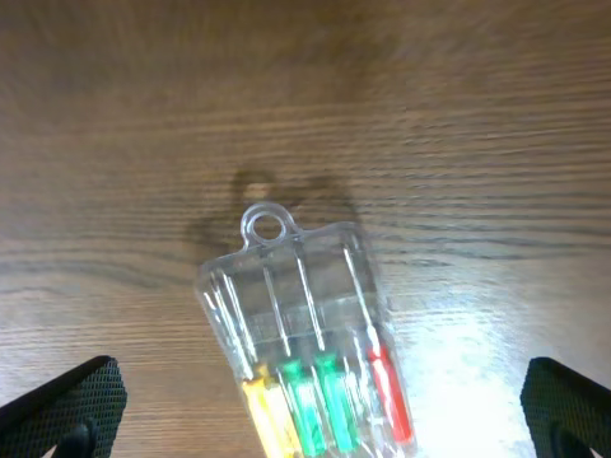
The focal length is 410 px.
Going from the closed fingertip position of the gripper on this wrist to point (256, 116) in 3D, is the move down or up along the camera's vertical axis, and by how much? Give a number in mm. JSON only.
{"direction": "up", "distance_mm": 79}

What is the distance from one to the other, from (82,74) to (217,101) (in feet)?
0.173

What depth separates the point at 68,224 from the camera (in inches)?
7.13

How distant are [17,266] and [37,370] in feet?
0.184

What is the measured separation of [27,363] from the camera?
20.6cm

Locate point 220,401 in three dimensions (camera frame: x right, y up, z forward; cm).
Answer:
(-4.2, -8.6, 20.8)

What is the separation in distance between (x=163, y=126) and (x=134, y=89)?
1.7 cm

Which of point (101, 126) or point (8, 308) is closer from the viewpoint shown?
point (101, 126)

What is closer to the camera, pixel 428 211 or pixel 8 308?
pixel 428 211

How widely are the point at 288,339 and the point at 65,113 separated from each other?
130 mm

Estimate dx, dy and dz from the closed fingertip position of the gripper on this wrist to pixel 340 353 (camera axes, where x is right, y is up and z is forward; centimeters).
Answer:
(1.3, -2.1, 9.0)

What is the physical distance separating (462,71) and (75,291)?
0.190 m

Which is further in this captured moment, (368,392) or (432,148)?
(368,392)

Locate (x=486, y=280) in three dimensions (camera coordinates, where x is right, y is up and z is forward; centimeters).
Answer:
(8.0, -2.3, 17.9)

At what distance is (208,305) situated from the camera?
0.191 metres

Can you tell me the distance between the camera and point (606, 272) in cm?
17.6

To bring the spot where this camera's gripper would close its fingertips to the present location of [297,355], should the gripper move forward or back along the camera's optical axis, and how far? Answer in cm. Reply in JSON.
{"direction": "forward", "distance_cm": 8.9}

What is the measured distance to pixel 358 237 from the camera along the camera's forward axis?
17.6cm

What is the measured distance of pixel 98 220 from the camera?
180mm

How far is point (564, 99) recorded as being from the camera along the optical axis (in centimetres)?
15.4

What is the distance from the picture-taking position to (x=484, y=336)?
0.188 m

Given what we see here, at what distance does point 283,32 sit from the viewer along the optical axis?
152 mm

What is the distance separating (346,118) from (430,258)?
2.76 inches

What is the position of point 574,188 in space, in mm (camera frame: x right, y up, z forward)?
(111, 16, 165)

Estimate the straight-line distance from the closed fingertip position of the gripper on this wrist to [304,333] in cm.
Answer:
9.0
